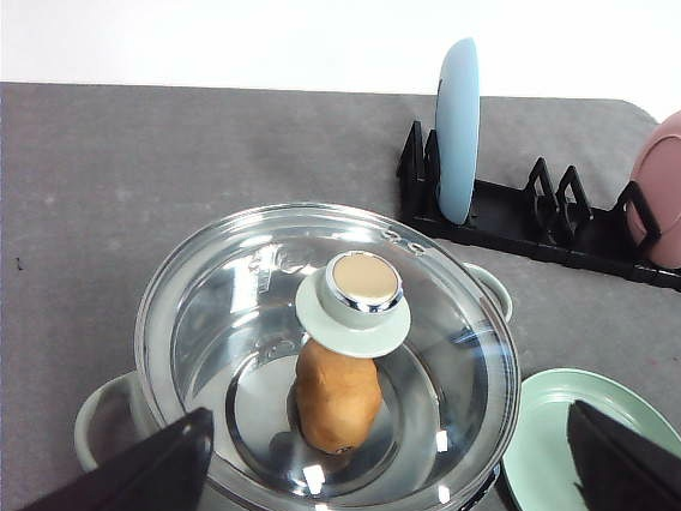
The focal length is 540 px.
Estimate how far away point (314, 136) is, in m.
0.74
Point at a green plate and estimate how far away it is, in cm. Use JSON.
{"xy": [540, 468], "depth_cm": 49.0}
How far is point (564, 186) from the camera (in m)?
0.73
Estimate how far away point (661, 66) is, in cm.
104.8
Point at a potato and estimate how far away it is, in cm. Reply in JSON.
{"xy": [337, 384], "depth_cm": 36.9}
